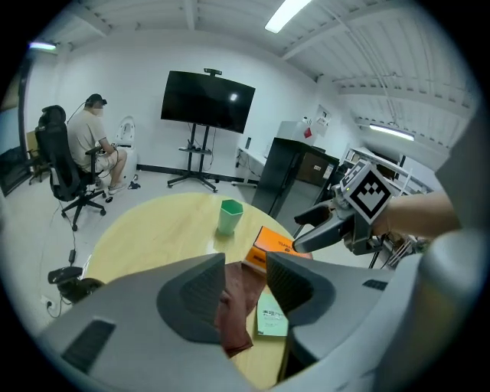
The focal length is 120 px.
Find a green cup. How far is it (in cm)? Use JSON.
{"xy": [228, 227], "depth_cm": 36.6}
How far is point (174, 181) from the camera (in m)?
2.20
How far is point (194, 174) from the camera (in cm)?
270.1
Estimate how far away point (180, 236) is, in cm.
32.6
